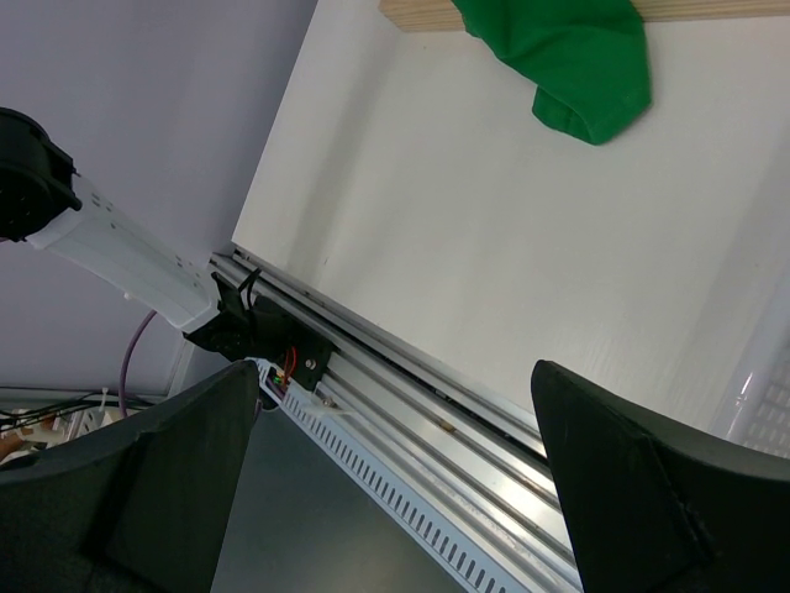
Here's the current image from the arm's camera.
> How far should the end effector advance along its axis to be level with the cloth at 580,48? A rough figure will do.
Approx. 37 centimetres.
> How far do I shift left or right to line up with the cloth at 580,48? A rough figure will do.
I'd say 17 centimetres right.
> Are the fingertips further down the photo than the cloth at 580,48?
Yes.
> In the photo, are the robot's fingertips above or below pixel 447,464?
The robot's fingertips appear above pixel 447,464 in the photo.
